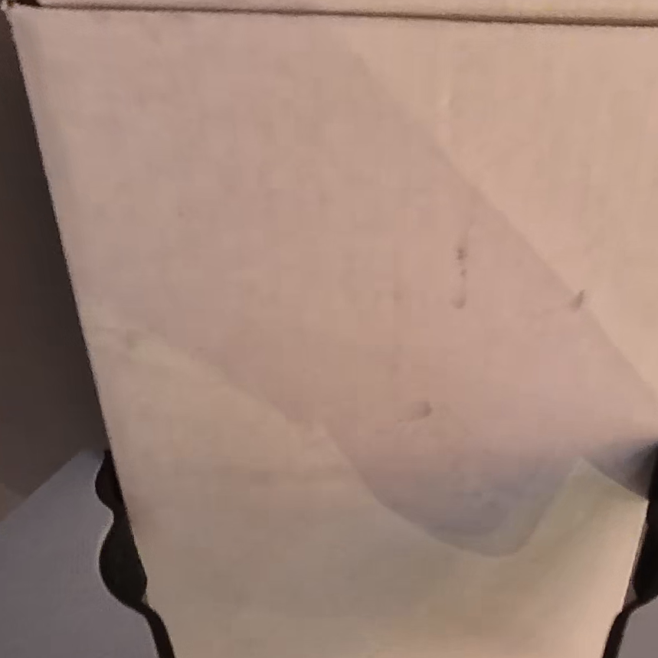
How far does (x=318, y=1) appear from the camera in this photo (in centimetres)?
9.4

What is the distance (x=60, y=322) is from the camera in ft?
0.533

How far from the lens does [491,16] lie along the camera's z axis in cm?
9.5

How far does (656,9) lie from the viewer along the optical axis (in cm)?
9.4

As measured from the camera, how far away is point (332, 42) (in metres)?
0.095

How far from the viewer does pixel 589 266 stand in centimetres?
10.4

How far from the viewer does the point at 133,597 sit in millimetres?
97

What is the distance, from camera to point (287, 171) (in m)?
0.100

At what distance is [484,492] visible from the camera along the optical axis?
0.375 feet
